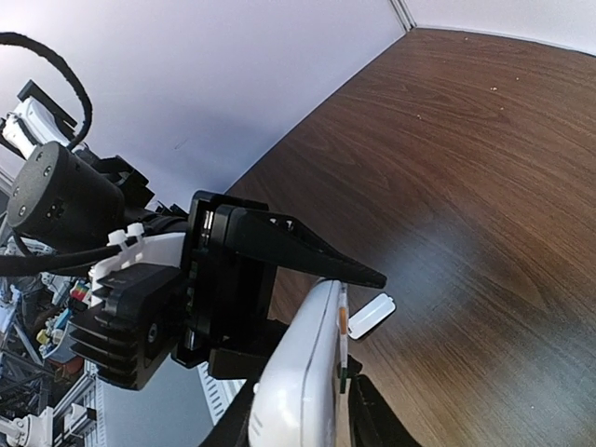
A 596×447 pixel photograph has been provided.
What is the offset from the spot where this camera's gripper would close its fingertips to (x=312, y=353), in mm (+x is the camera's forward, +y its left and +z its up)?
(-18, -1, 22)

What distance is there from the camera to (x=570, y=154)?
289mm

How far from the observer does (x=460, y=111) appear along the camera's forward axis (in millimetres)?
439

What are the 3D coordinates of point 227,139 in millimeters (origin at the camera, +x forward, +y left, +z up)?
(715, 176, 194)

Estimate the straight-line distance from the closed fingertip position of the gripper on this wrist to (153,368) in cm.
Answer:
5.7

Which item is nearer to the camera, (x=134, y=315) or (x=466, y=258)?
(x=134, y=315)

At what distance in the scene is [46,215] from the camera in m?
0.122

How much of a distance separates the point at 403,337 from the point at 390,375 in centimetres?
4.3

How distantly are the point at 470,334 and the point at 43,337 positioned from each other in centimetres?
212.6

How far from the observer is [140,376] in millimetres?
86

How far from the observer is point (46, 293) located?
240.5 centimetres

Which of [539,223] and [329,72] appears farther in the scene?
[329,72]

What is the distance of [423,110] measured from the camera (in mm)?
491

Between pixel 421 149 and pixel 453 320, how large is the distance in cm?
26.4

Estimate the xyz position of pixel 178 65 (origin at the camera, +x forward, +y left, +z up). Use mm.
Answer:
(586, 266, 334)

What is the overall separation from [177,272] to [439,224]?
320mm

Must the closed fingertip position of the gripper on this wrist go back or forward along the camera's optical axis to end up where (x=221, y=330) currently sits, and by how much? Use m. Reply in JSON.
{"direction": "forward", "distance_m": 0.060}

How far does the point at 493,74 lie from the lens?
0.440m

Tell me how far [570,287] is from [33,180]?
1.397 ft

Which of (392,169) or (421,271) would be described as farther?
(392,169)

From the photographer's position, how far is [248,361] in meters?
0.150

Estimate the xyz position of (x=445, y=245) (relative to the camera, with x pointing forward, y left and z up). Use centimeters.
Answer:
(33.8, -16.5, -2.8)

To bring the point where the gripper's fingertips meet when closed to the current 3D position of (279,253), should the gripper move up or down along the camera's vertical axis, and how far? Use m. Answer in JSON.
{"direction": "up", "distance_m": 0.040}

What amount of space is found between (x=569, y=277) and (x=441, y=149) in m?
0.256

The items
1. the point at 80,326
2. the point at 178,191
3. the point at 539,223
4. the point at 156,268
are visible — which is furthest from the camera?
the point at 178,191

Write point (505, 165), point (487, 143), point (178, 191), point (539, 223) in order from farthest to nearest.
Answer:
point (178, 191)
point (487, 143)
point (505, 165)
point (539, 223)

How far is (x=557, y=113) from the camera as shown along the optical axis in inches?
12.86
